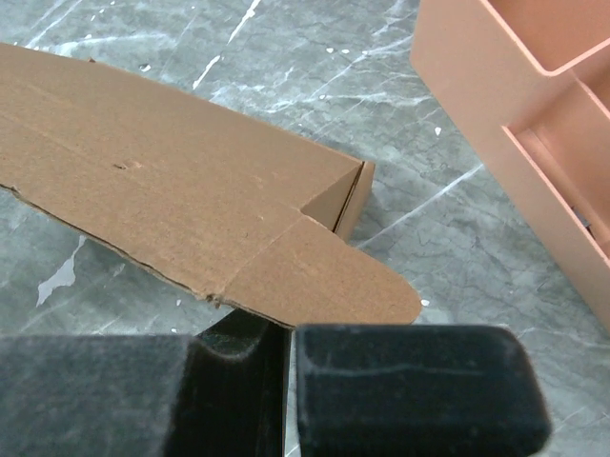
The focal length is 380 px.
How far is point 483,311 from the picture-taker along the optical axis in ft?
0.707

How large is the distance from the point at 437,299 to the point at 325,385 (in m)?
0.202

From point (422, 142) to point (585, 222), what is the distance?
0.102m

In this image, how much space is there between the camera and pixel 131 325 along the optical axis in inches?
9.51

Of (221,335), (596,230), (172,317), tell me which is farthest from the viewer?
(172,317)

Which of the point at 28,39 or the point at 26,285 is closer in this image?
the point at 26,285

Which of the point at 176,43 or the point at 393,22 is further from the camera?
the point at 176,43

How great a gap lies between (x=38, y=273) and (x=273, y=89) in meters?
0.207

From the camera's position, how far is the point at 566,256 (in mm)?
201

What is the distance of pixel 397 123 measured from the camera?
9.54 inches

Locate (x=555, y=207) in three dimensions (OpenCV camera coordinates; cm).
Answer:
(12.3, -0.9, 18.7)

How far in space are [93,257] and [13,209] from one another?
0.251ft

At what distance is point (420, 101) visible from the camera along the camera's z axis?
0.797ft

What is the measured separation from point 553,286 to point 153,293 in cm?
24.4

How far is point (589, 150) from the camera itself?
18.6cm

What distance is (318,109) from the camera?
251 millimetres

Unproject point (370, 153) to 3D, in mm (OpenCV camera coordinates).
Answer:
(37, -46, 241)

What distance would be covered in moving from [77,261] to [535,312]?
292 millimetres

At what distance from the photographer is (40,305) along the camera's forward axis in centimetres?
25.3

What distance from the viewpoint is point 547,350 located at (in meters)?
0.207

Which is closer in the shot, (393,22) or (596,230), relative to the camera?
(596,230)

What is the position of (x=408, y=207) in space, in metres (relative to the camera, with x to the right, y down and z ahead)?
(0.059, -0.012, 0.232)

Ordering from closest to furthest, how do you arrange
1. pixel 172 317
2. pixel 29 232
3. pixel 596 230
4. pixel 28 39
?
pixel 596 230, pixel 172 317, pixel 29 232, pixel 28 39
